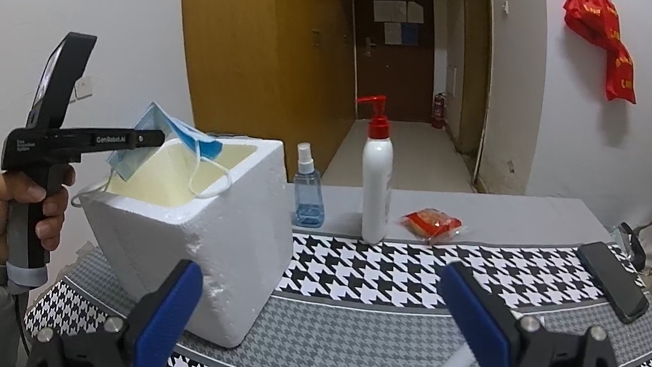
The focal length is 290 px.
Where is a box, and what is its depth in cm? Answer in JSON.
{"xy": [226, 236], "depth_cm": 22.5}
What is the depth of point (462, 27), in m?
2.29
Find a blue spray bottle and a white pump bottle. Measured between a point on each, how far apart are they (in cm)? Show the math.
Blue spray bottle: at (309, 199), depth ~ 43.4 cm
White pump bottle: at (377, 184), depth ~ 35.8 cm
Offset across the image ~ 9.1 cm
Depth offset = 43.4 - 35.8 = 7.6 cm
Distance = sqrt(offset across the image**2 + depth offset**2) = sqrt(9.1**2 + 7.6**2) = 11.9 cm
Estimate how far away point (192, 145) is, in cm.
24.8
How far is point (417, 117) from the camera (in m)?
3.70
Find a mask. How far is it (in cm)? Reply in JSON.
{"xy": [205, 147], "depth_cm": 25.4}
